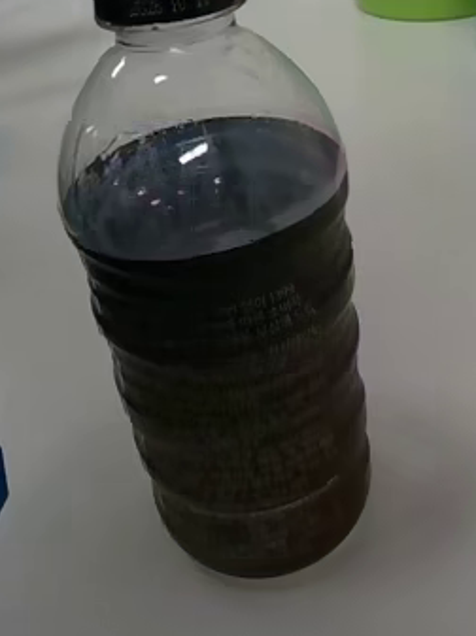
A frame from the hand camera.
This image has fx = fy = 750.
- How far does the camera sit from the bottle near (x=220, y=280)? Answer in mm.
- approx. 157 mm
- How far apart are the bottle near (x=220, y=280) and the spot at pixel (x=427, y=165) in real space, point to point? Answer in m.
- approx. 0.285 m
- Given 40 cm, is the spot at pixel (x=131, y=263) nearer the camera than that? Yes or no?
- yes
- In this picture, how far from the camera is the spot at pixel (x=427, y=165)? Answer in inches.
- approx. 16.1 in
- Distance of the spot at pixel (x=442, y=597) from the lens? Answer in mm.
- approx. 215 mm
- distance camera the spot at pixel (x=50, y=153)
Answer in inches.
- approx. 19.5 in
